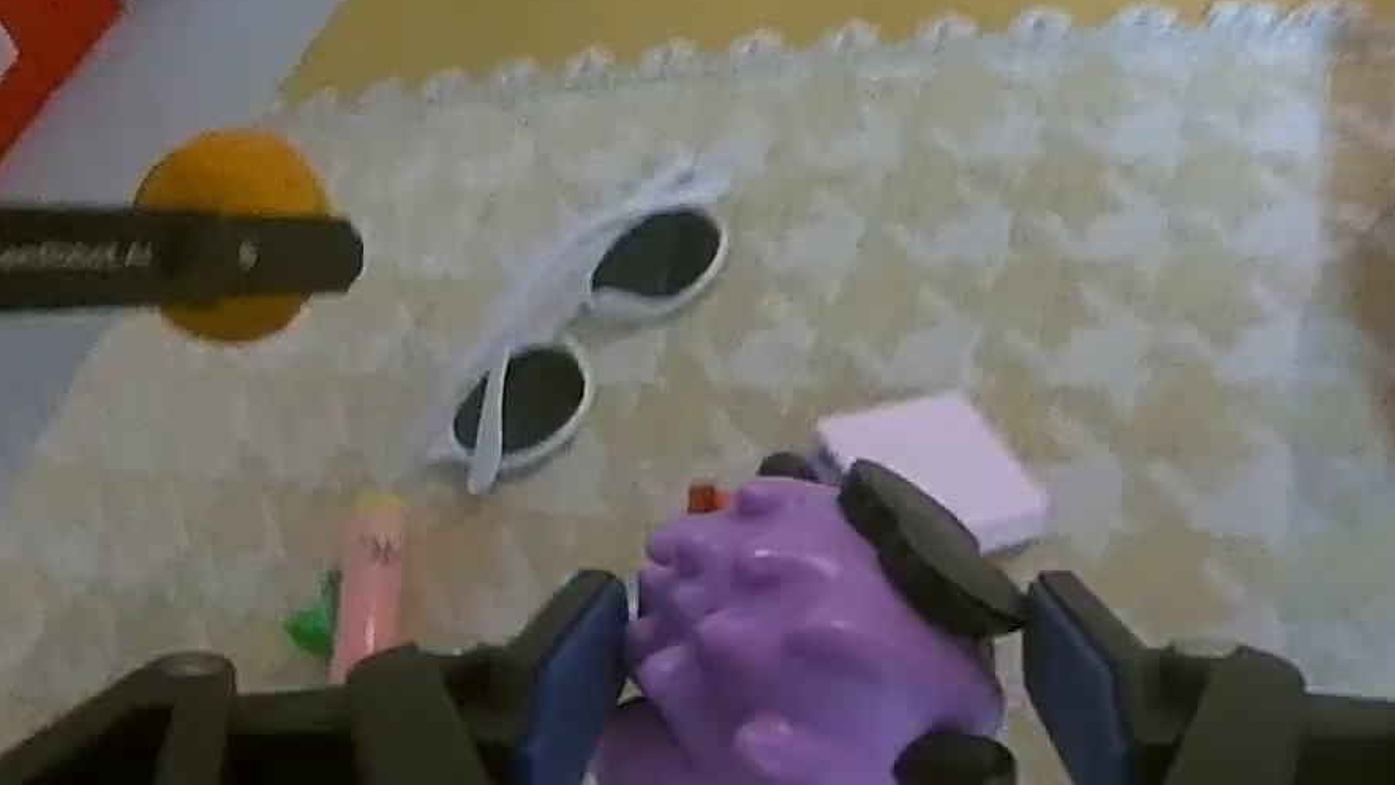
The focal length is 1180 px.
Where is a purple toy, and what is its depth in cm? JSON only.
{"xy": [798, 694], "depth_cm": 12.8}
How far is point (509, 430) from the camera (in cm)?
32.8
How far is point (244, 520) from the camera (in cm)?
33.4
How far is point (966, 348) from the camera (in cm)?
31.5
